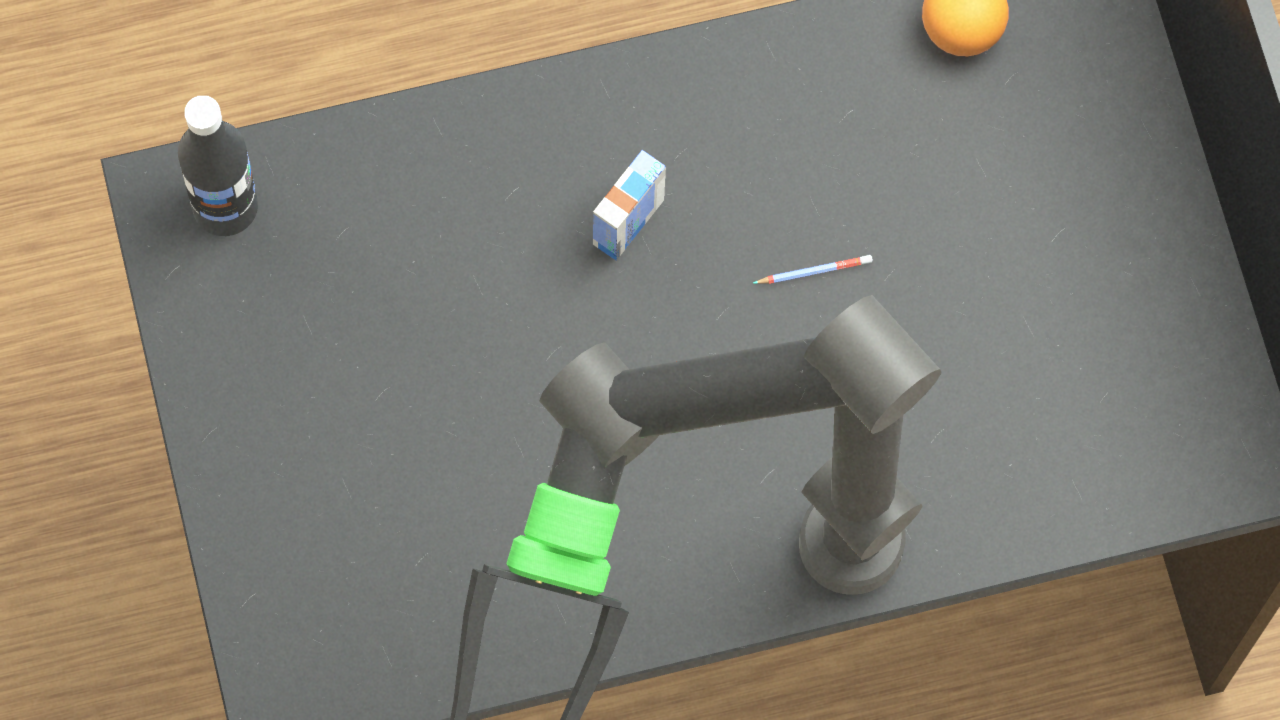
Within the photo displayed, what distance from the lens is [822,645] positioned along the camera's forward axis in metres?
4.234

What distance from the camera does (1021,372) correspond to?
3608 mm

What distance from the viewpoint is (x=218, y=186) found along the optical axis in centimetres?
351.6

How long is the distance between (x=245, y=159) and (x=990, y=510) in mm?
731

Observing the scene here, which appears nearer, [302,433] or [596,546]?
[596,546]

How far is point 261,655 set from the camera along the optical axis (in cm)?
351.6

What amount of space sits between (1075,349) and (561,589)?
2.263 ft

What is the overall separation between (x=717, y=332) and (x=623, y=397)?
1.742ft

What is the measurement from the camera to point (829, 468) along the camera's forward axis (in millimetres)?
3388

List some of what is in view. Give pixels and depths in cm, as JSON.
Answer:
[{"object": "pencil", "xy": [816, 270], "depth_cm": 362.8}]

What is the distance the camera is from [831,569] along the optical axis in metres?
3.512

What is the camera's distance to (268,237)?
3637 mm

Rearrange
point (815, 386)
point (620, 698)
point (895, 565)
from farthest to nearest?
point (620, 698)
point (895, 565)
point (815, 386)

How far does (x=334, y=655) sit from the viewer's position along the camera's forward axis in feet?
11.540

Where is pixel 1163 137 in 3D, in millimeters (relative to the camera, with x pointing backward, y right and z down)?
(-3680, 482, -205)

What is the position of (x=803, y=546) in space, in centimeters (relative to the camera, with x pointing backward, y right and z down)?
(-352.1, 14.4, 16.4)

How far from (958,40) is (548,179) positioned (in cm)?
39.5

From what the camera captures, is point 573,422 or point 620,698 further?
point 620,698
